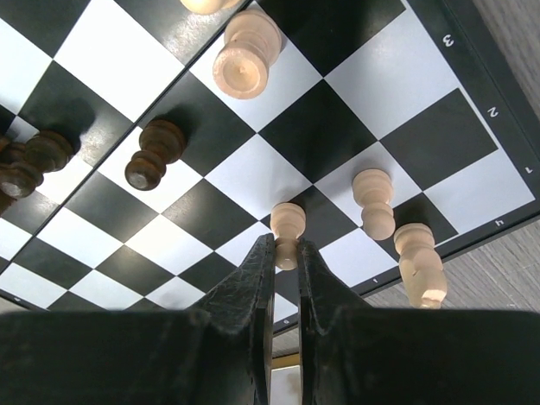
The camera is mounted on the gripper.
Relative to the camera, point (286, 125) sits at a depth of 13.6 cm.
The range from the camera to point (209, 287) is 20.7 cm.
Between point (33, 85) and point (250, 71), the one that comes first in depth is point (250, 71).
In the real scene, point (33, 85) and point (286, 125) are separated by 9.1 cm, point to point.
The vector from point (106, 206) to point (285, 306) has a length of 12.0 cm.
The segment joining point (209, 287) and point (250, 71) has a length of 14.1 cm.
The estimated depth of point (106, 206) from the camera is 17.3 cm.
